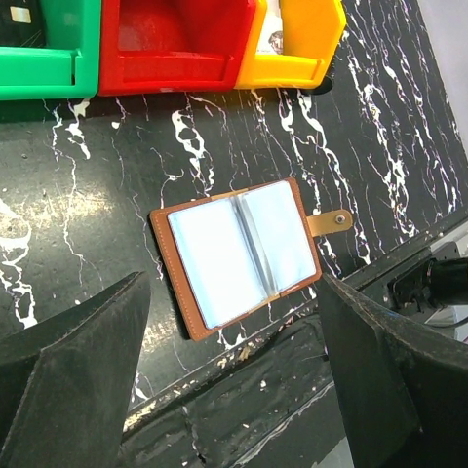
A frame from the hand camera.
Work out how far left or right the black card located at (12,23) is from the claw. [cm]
14 cm left
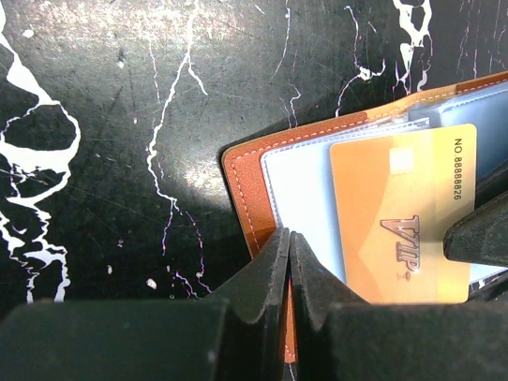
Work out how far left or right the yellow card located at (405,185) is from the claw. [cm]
4 cm right
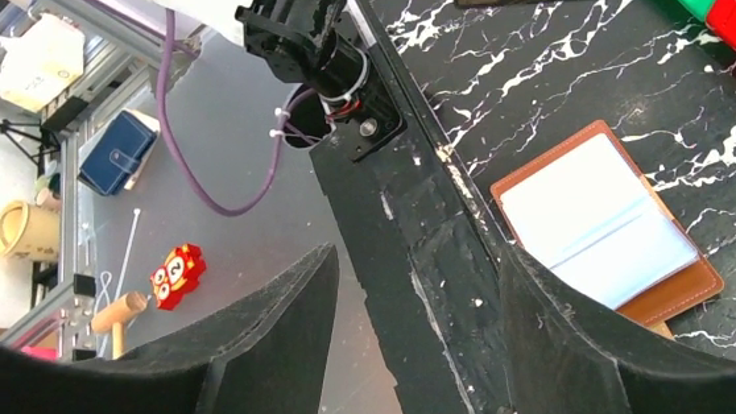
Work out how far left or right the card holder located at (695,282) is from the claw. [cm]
17 cm right
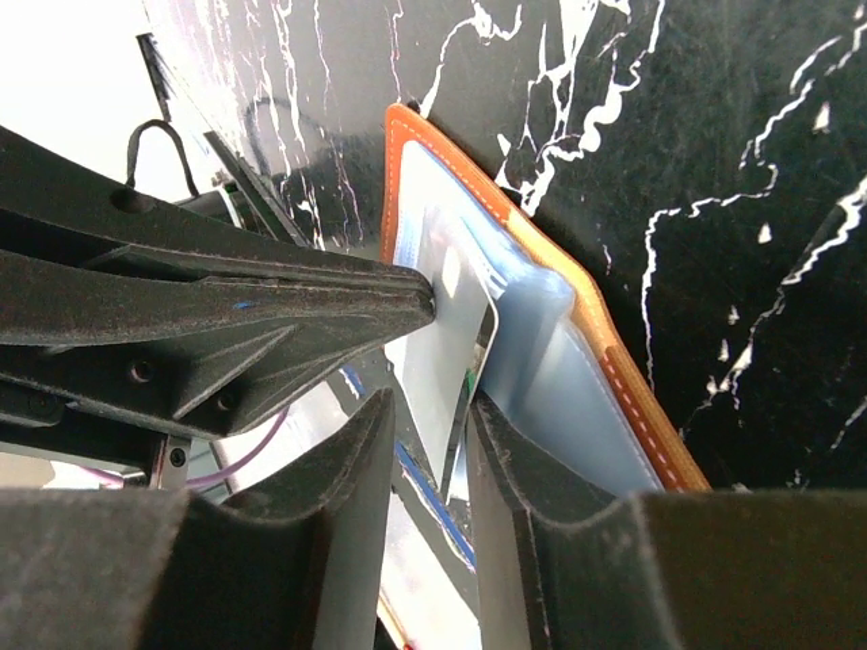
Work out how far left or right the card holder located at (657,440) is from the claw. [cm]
4 cm right
